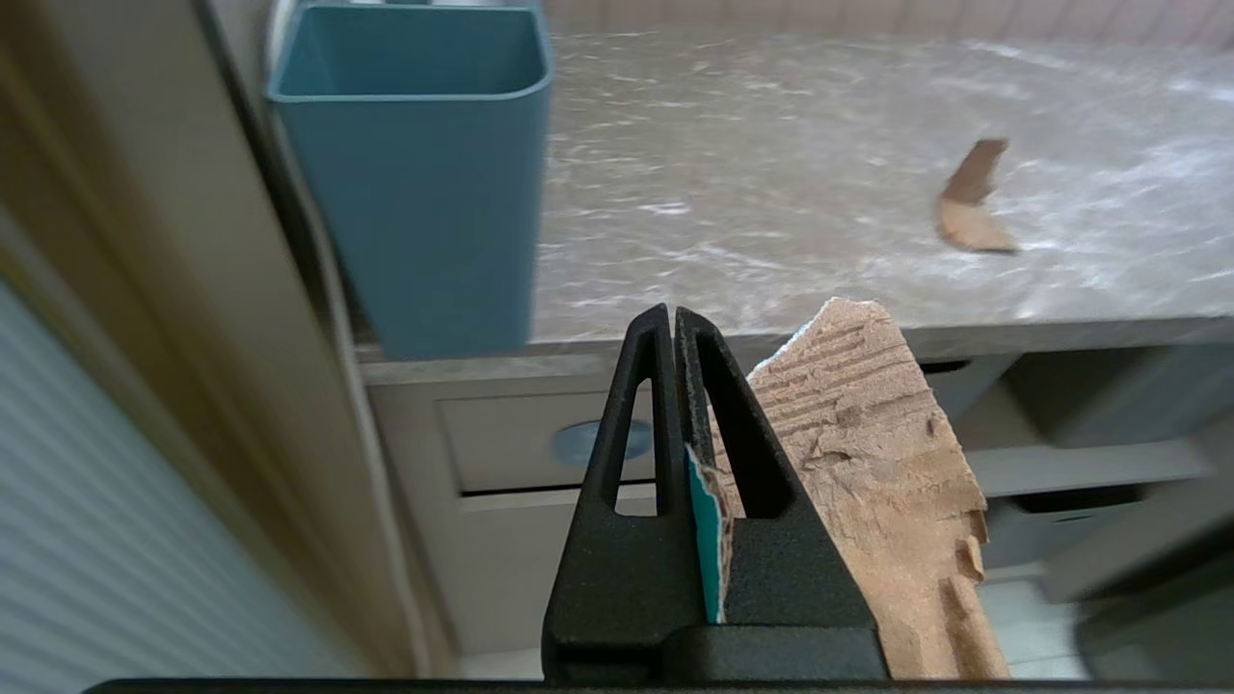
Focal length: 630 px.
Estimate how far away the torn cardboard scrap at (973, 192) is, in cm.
54.0
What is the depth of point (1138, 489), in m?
1.035
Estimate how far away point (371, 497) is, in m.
0.516
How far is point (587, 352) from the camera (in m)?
0.433
